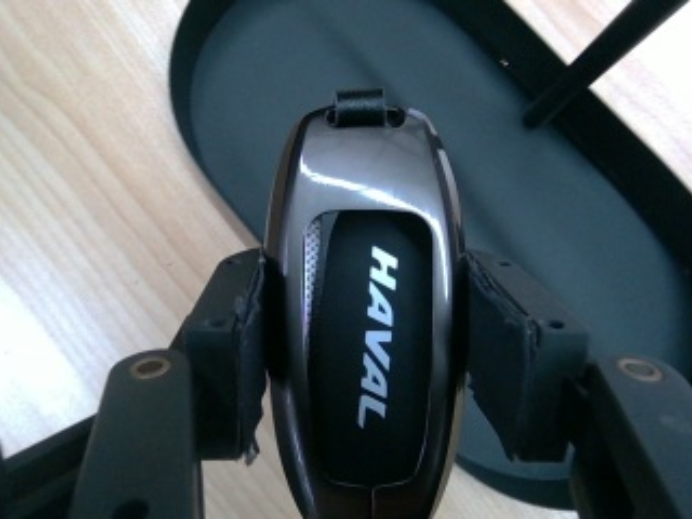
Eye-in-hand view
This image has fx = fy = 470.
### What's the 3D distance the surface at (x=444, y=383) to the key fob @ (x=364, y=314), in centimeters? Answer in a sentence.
I'd say 2 centimetres.

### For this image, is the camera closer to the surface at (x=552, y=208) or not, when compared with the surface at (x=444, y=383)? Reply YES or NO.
NO

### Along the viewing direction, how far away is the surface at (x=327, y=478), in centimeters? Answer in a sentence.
I'd estimate 9 centimetres.

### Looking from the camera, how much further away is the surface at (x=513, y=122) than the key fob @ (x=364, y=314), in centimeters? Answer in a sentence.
The surface at (x=513, y=122) sits 15 centimetres further back.

